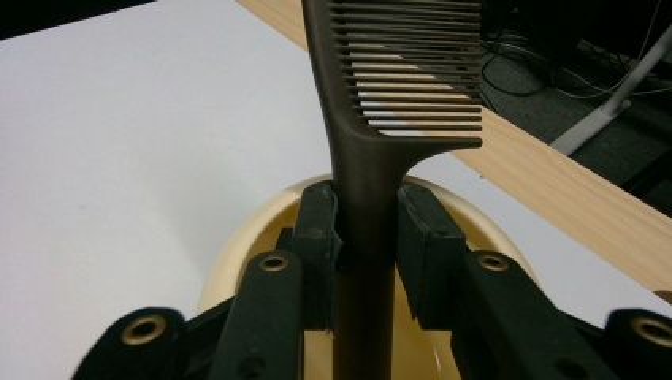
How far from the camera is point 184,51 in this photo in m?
0.338

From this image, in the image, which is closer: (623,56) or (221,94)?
(221,94)

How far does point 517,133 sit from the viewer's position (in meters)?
0.311

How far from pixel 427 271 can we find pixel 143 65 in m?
0.347

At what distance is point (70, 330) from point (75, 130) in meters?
0.162

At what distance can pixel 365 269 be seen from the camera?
0.278 feet

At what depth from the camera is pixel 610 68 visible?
1.450 metres

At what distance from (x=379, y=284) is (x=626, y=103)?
64.59 inches

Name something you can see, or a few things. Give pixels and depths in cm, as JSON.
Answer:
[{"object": "dark brown comb", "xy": [373, 159], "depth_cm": 8.0}, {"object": "holder", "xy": [238, 246], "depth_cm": 9.2}]

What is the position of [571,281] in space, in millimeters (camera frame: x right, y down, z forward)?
(139, 54, 201)

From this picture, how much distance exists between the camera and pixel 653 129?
126.3 cm

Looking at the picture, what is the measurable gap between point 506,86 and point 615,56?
49.7 cm

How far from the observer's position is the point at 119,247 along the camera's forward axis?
20.6cm

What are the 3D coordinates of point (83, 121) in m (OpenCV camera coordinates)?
(-0.201, -0.055, 0.272)

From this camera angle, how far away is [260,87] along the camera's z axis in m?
0.306

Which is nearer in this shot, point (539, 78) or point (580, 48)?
point (539, 78)

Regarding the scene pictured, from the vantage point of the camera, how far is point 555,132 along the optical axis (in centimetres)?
124.7

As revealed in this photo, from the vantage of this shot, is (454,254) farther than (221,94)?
No
